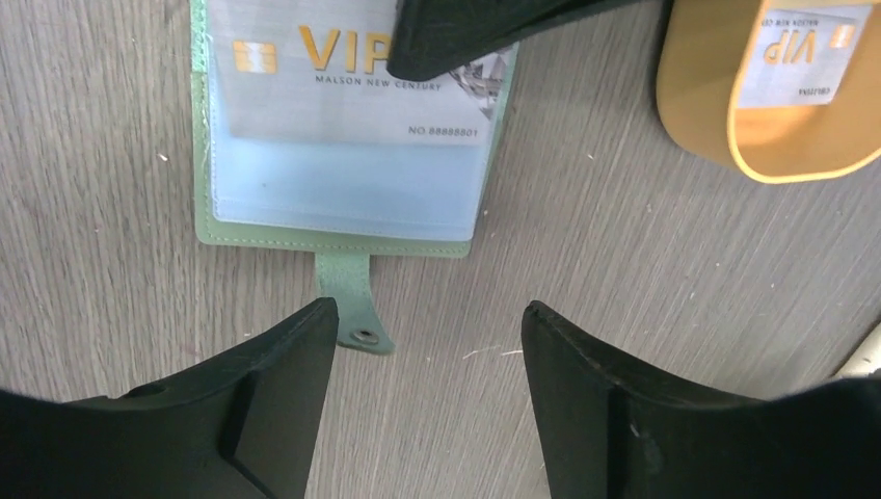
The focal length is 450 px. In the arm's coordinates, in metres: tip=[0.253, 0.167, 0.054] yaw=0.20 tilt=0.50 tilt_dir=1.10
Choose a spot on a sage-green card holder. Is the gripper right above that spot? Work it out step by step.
Sage-green card holder: at (344, 151)
Going straight down, the gripper lands at: (393, 252)
Offset right in the picture ≈ -0.018 m
Offset up in the picture ≈ 0.048 m
Picture right, in the arm's axes = (cos(yaw), sin(yaw)) = (cos(0.20), sin(0.20)) = (0.980, 0.199)
Picture up, in the arm's axes = (-sin(yaw), cos(yaw)) = (-0.199, 0.980)
Move = offset right · picture right + offset up · picture up = -0.018 · (0.980, 0.199) + 0.048 · (-0.199, 0.980) = (-0.027, 0.043) m
Goal = tip + move = (0.253, 0.167) + (-0.027, 0.043) = (0.226, 0.210) m
Distance to move = √((-0.027)² + 0.043²) = 0.051 m
Lined up (within 0.02 m)? 0.051 ≥ 0.02, so no
